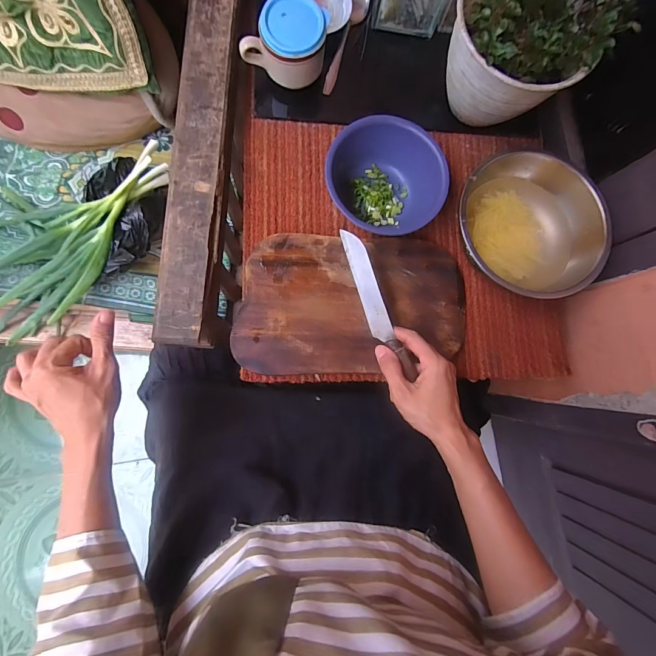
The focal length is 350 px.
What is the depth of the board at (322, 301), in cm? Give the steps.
Opposite edges: (236, 306), (464, 316)
Real size ≈ 29.7 cm
Apparent size = √((464 − 236)² + (316 − 306)²) = 228 px
Distance = focal length × real size / apparent size = 350 × 29.7 / 228 = 45.6 cm
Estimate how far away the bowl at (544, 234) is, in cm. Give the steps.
Opposite edges: (458, 223), (611, 223)
Real size ≈ 20.3 cm
Apparent size = 611 − 458 = 153 px
Distance = focal length × real size / apparent size = 350 × 20.3 / 153 = 46.4 cm
